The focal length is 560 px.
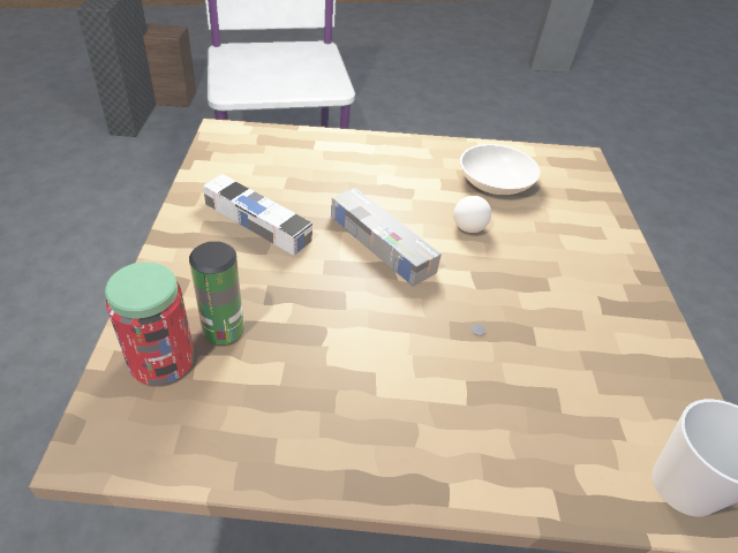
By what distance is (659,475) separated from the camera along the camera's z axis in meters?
0.608

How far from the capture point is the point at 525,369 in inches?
28.08

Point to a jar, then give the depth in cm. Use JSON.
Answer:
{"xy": [150, 322], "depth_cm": 56.3}

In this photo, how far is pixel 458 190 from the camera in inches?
38.32

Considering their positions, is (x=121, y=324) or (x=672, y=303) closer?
(x=121, y=324)

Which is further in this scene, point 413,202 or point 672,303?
point 413,202

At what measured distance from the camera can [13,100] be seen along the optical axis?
2.382m

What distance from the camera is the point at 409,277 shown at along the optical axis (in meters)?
0.793

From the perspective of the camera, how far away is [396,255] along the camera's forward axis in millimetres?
797

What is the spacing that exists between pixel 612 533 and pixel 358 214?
0.506 metres

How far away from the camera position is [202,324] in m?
0.673

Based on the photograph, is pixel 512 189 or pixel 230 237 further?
pixel 512 189

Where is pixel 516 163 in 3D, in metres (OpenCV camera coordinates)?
(0.258, -0.201, 1.016)

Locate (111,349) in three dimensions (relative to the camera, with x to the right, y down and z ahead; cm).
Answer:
(-31.9, 9.1, 67.1)

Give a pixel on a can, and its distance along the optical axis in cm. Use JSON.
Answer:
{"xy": [217, 292], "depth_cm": 62.2}

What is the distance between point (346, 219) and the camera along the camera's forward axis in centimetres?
85.9

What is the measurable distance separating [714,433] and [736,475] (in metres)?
0.043

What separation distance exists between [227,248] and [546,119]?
231.6cm

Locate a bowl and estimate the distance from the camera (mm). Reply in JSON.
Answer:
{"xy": [499, 168], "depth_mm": 1022}

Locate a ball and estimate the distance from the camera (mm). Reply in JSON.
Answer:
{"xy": [472, 213], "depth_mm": 855}

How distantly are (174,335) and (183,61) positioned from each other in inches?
81.54
